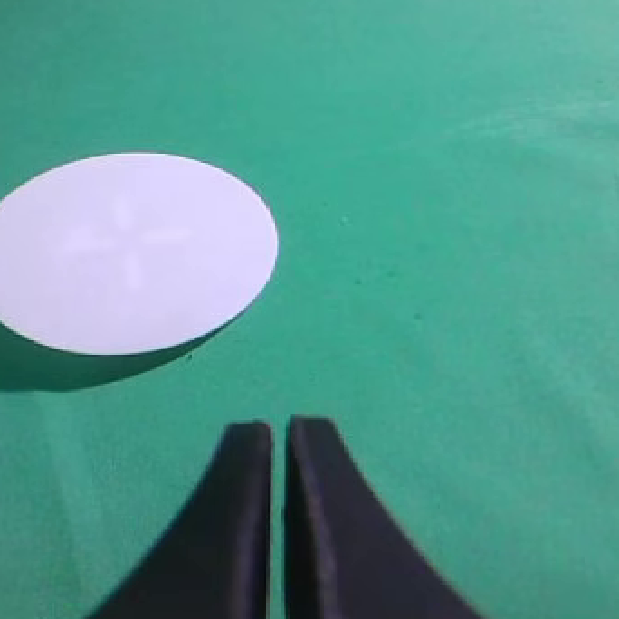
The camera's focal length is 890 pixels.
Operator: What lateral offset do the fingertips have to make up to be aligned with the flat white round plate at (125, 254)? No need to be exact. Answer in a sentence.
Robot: To line the gripper up with the flat white round plate at (125, 254), it needs to move 6 centimeters to the left.
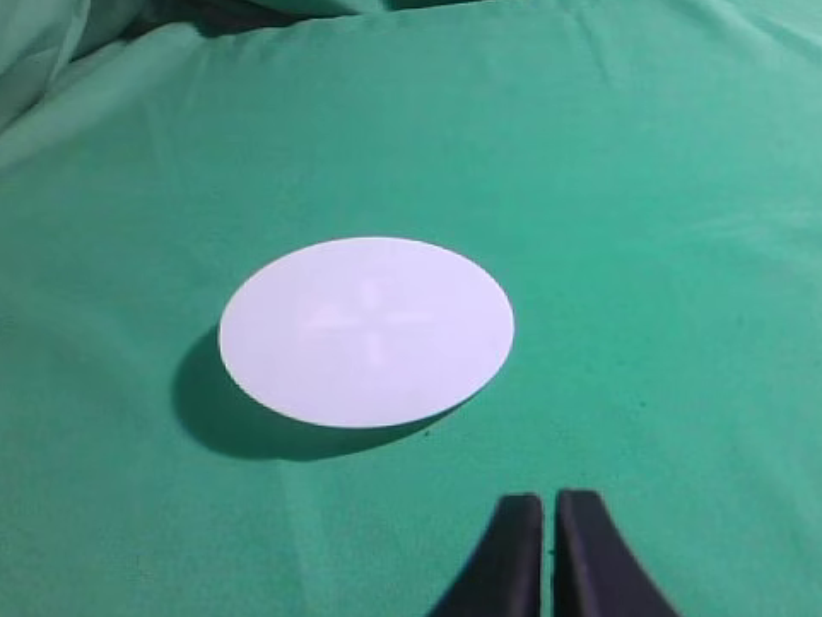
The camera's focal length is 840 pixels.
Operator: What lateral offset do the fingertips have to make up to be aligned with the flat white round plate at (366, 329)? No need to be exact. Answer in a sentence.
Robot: To line the gripper up with the flat white round plate at (366, 329), it needs to move 7 centimeters to the left.
